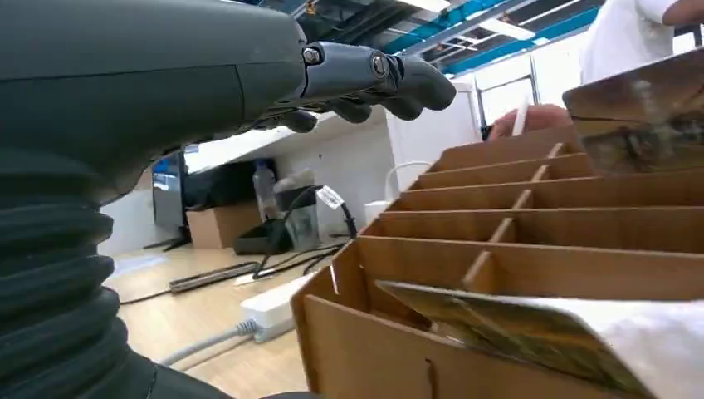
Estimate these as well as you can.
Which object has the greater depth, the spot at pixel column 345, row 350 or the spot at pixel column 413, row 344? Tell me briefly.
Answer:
The spot at pixel column 345, row 350 is more distant.
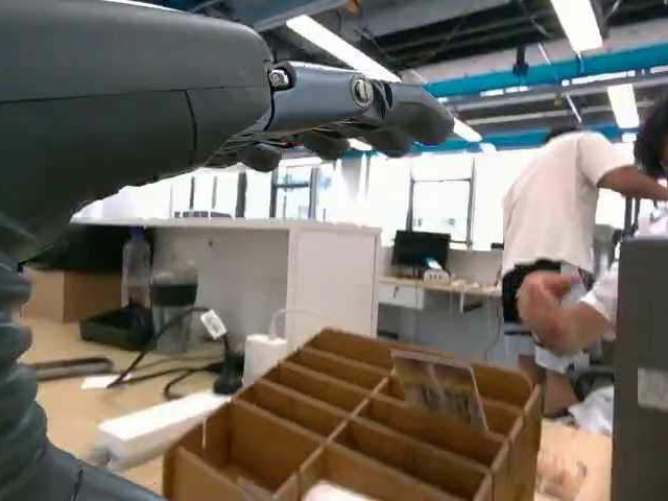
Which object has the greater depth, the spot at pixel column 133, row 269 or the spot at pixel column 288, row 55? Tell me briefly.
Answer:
The spot at pixel column 288, row 55 is more distant.
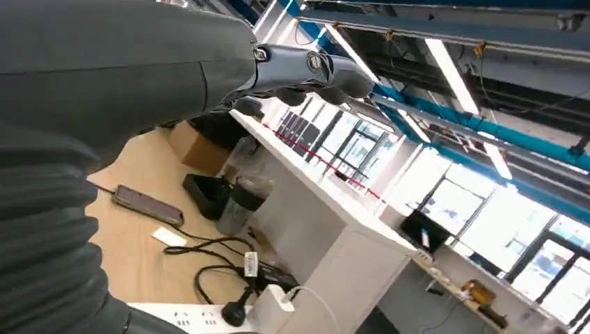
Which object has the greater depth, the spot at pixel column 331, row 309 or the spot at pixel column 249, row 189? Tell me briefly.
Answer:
The spot at pixel column 249, row 189 is more distant.
